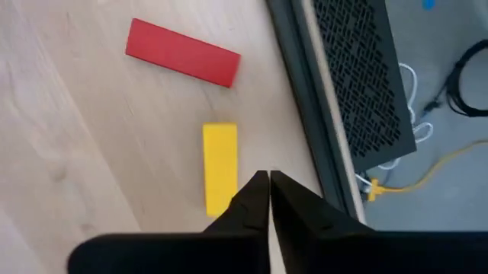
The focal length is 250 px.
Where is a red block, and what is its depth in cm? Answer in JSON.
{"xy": [184, 52], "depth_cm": 17.0}
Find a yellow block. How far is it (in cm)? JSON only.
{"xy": [219, 167], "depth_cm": 19.2}
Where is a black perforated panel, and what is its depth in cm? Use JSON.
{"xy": [358, 76], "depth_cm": 47.4}
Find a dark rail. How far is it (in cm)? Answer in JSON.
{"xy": [305, 114], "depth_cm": 18.7}
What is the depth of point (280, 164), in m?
0.21
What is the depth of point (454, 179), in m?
1.20
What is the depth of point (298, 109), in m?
0.20
